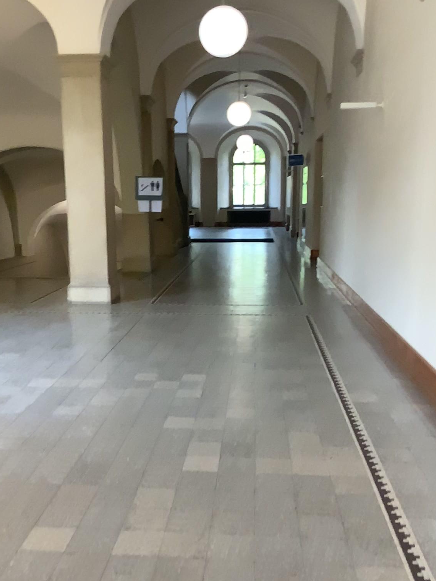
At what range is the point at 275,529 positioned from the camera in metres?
2.80

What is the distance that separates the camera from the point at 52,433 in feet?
12.8

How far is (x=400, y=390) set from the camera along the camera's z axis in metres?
4.71

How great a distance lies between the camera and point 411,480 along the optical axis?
3301mm

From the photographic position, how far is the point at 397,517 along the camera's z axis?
2.91 metres

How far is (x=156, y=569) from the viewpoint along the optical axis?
8.17 ft

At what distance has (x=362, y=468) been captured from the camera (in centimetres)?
344

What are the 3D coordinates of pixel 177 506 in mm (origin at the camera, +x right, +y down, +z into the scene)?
(-200, 1062, 3012)

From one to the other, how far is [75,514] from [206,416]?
1.44 m

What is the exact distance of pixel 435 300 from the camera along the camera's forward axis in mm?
4408

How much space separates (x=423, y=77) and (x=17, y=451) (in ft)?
12.6

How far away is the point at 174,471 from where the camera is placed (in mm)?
3401

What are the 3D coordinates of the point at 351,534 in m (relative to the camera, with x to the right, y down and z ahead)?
(0.60, 1.10, 2.76)

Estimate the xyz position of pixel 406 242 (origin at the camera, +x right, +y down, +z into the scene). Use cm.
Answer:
(151, -38, 498)

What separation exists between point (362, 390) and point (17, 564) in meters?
2.99
